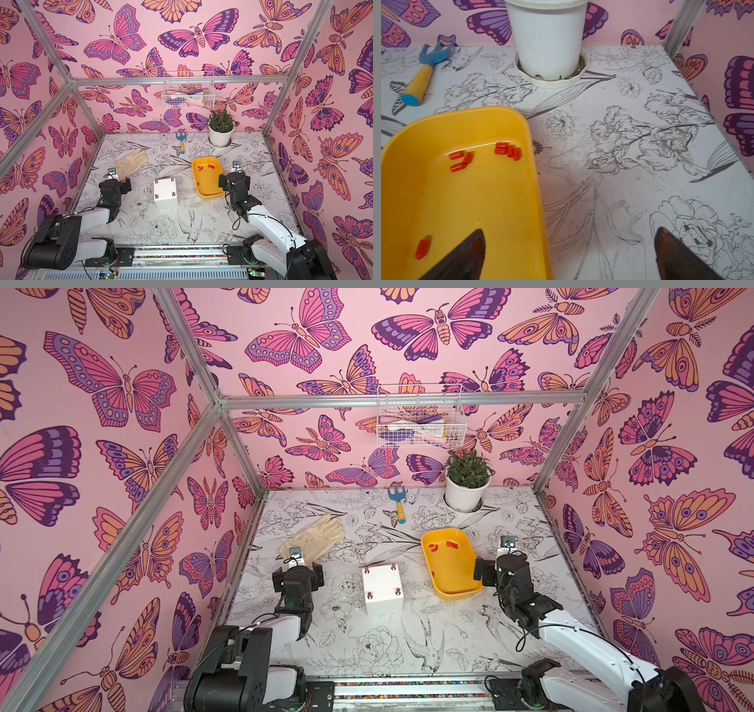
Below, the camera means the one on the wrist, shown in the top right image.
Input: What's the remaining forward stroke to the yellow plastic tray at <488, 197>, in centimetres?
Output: approx. 11.2 cm
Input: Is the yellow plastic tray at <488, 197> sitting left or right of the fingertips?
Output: left
